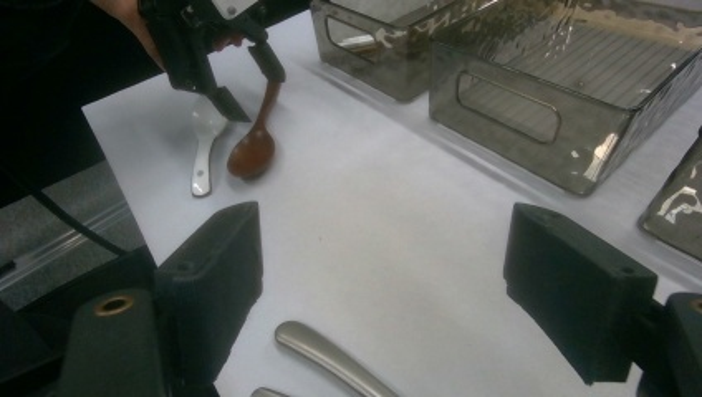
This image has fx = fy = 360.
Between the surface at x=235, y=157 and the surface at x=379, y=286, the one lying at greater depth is the surface at x=235, y=157.
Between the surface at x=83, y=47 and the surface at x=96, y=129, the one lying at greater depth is the surface at x=83, y=47.
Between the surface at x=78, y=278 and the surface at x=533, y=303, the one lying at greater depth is the surface at x=78, y=278.
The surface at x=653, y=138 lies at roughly 28.3 centimetres from the camera.
